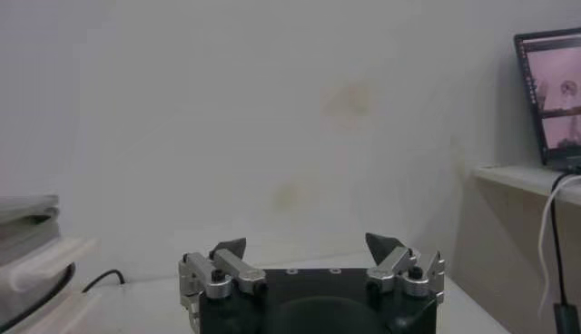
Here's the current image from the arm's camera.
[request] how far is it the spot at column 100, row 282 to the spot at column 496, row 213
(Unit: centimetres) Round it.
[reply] 86 centimetres
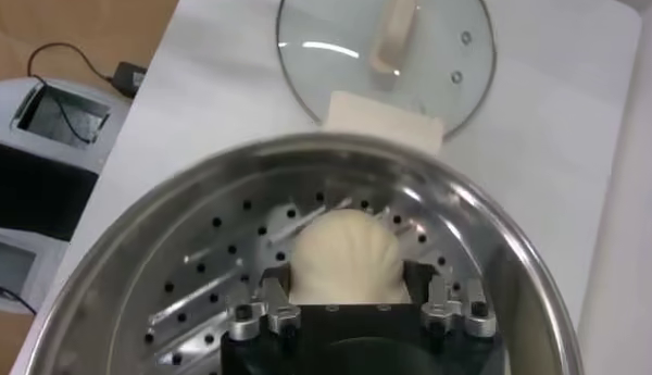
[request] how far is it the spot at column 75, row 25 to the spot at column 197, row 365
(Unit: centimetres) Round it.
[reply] 129 centimetres
